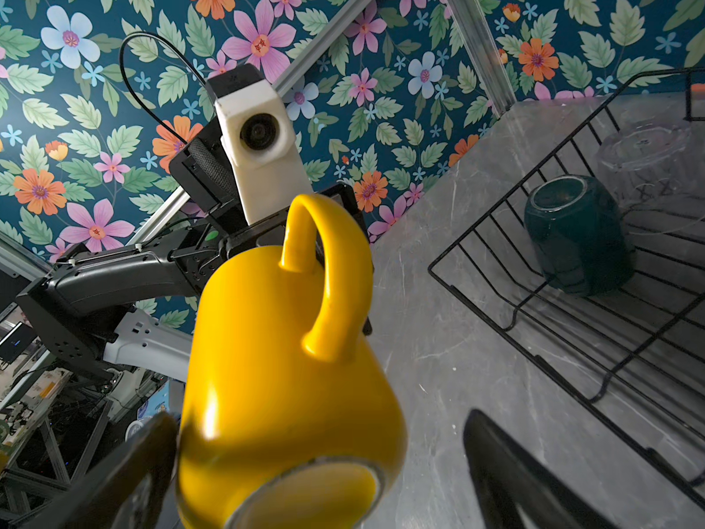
Rotate this picture by 180°. Which side is the dark green mug at <571, 215> on relative to the yellow mug at <292, 428>, left or right?
a: left
b: right
Answer: a
Would sliding the dark green mug at <571, 215> rightward in the image start closing the horizontal gap to the yellow mug at <292, 428>?
a: no
b: yes
Answer: a
